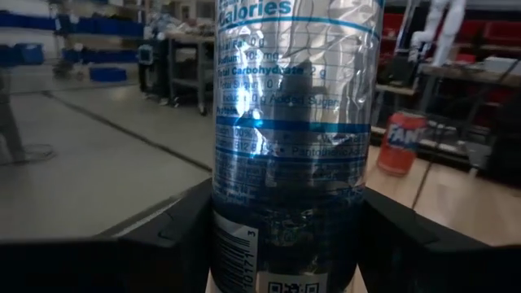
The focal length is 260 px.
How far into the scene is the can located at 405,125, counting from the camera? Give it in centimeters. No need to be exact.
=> About 48 centimeters.
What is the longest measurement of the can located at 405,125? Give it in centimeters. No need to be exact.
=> About 12 centimeters.
